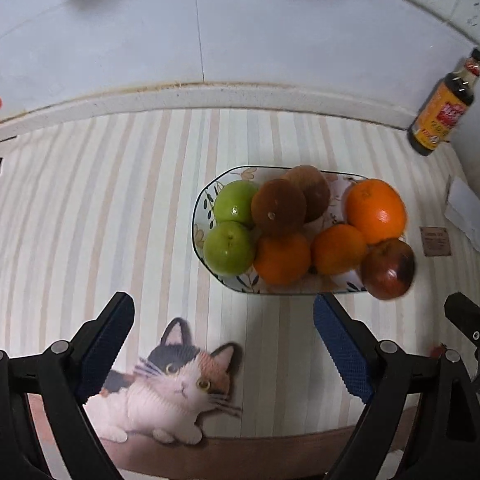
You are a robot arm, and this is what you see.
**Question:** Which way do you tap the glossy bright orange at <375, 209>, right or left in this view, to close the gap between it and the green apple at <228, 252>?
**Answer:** left

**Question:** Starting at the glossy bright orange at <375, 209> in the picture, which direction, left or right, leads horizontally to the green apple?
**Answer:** left

